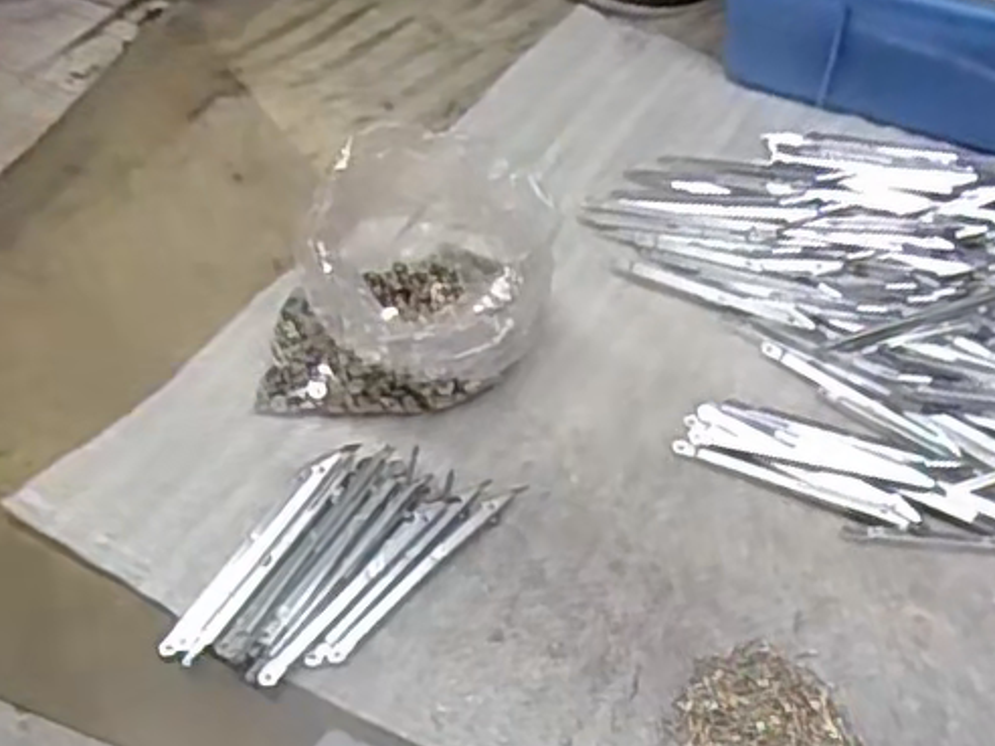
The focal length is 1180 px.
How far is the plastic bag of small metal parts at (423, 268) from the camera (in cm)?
45.5
